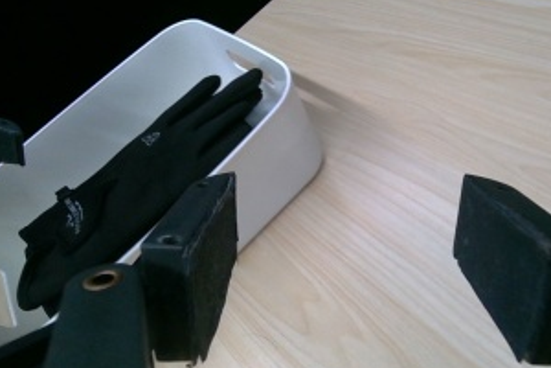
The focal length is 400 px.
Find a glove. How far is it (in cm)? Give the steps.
Position in the image: (79, 236)
Opposite edges: (18, 283), (260, 80)
Span in pixels = √((260 - 18)² + (283 - 80)²) = 316 px
Real span ≈ 22.1 cm
Depth = focal length × real span / span in pixels = 400 × 22.1 / 316 = 28.0 cm
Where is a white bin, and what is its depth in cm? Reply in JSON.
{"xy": [193, 50], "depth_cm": 39.9}
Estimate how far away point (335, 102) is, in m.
0.387
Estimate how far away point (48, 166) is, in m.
0.375
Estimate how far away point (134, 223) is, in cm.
25.4
